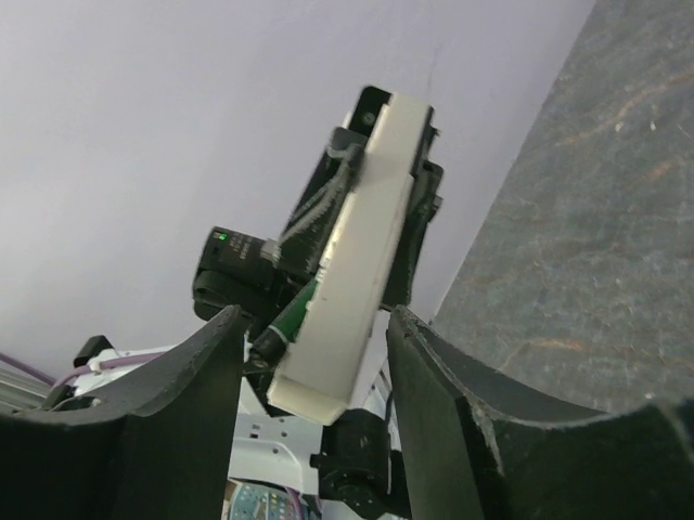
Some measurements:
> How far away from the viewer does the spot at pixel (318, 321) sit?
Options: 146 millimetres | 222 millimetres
146 millimetres
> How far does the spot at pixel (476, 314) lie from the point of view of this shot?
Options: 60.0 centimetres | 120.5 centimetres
60.0 centimetres
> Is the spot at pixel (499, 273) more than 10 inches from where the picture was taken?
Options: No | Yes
Yes
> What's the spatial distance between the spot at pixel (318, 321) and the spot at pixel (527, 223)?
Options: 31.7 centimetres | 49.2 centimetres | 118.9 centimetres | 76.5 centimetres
49.2 centimetres
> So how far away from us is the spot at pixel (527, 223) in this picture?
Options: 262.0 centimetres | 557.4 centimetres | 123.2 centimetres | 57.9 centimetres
57.9 centimetres
